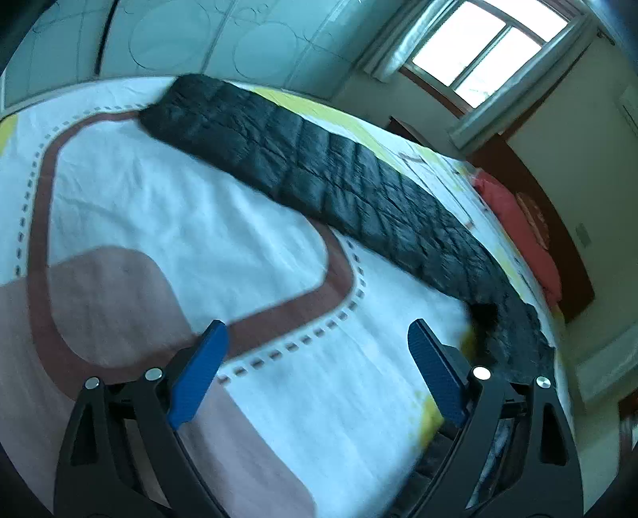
Estimate how far from the lens the red pillow @ (518,235) is.
Depth: 935 mm.
Would you say point (316,280) is behind the bed sheet @ (199,223), depth-wise, from the camera's view? True or false?
True.
I'm wondering how far the bed sheet @ (199,223) is from the red pillow @ (518,235).
Best guess: 1361 mm.
In this image, which is closer: point (327,305) or point (336,430)?
Should be point (336,430).
